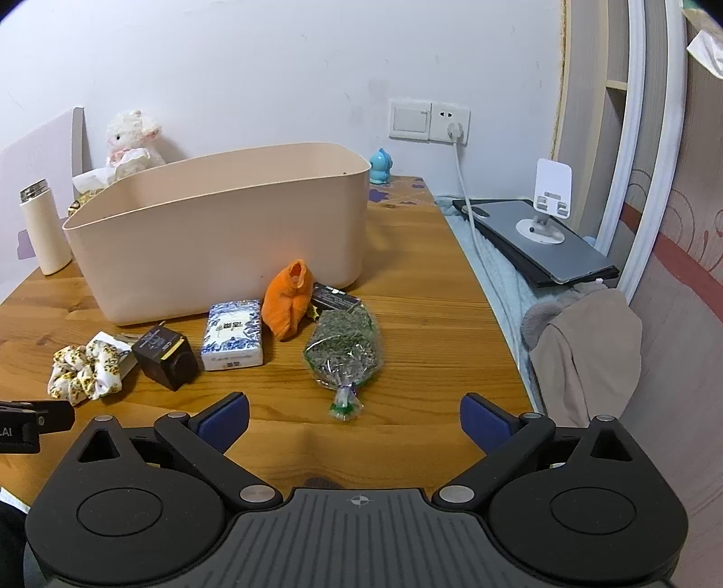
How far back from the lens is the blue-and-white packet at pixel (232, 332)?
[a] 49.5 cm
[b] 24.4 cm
b

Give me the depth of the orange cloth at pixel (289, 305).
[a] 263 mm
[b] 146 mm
a

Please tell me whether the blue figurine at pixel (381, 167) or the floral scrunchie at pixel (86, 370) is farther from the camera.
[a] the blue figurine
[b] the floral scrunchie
a

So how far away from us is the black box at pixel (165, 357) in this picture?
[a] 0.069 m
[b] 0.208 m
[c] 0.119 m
b

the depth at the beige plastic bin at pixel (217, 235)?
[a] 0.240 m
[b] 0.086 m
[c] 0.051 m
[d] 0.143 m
a

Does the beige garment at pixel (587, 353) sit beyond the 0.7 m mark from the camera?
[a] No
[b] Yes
a

